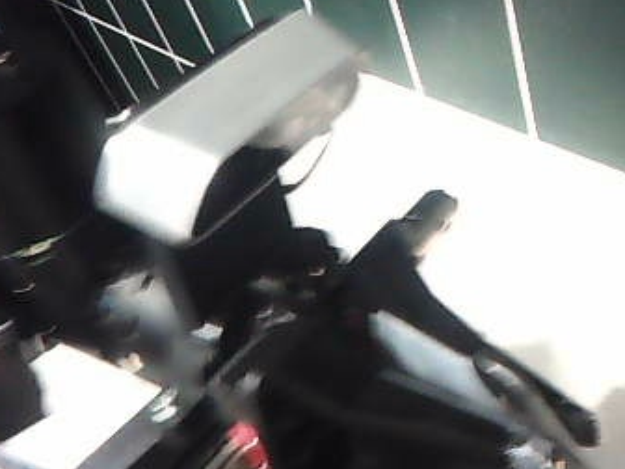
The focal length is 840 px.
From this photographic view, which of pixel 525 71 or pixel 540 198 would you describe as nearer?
pixel 525 71

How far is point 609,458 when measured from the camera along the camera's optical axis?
32.9 centimetres

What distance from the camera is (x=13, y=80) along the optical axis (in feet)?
0.837

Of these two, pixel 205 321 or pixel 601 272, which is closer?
pixel 205 321

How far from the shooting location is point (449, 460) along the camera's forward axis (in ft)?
0.657

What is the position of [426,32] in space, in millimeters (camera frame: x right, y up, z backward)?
(55, 97, -405)

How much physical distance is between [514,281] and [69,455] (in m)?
0.237

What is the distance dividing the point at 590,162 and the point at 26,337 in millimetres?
244

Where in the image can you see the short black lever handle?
(586,419)

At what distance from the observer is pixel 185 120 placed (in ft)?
0.599

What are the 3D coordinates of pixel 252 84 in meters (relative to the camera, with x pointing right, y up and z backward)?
(-0.013, 0.033, -0.191)

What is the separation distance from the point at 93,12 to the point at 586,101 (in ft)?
1.782

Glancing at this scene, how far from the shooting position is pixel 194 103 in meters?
0.185

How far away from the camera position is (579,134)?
36.6 centimetres

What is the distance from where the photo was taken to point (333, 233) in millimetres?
475

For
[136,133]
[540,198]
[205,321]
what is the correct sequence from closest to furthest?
[136,133]
[205,321]
[540,198]

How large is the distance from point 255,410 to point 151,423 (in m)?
0.226

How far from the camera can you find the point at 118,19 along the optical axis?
73.7cm
